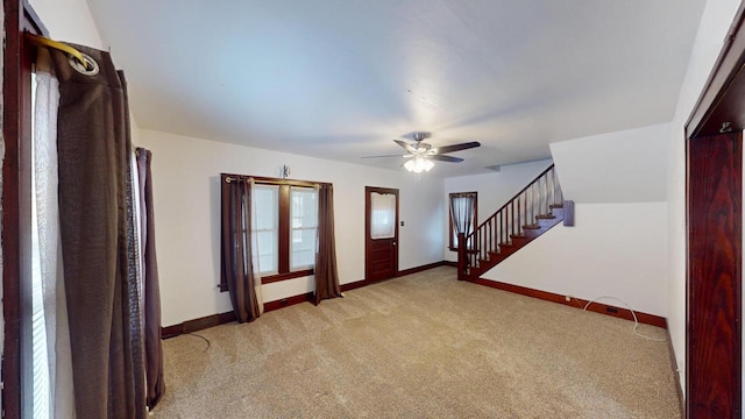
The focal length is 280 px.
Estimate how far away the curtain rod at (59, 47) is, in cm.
66.5
